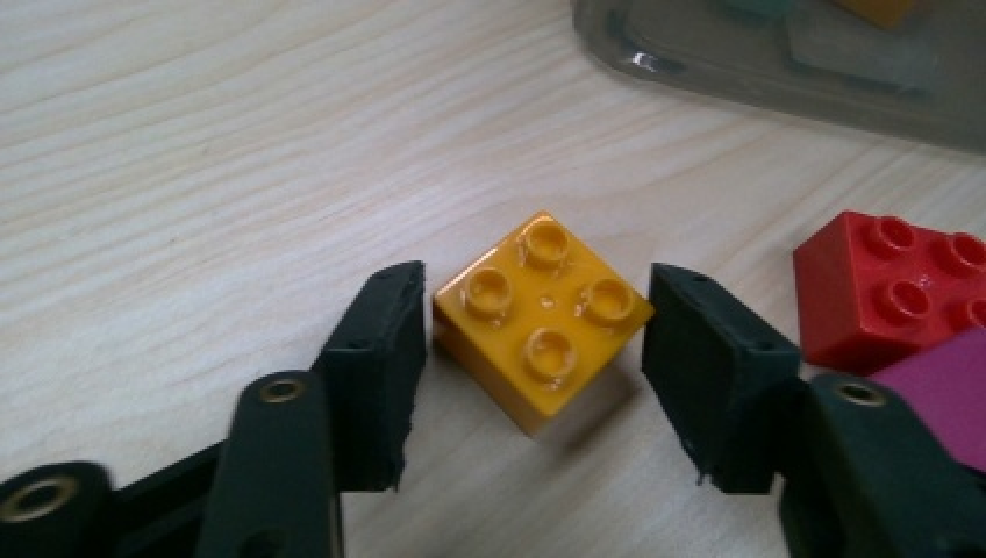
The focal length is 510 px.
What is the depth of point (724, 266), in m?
0.13
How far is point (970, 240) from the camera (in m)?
0.11
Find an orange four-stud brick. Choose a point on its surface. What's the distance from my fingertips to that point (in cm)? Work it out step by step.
Where the fingertips would meet: at (535, 312), depth ≈ 11.4 cm
Orange four-stud brick: at (540, 319), depth ≈ 8.6 cm
Ahead = object depth − fingertip depth = 8.6 − 11.4 = -2.8 cm
Right of the fingertips ≈ -0.1 cm
Down from the fingertips ≈ -0.1 cm
Straight-line distance = √(ahead² + right² + down²) = √((-2.8)² + (-0.1)² + (-0.1)²) = 2.8 cm
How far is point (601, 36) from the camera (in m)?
0.16
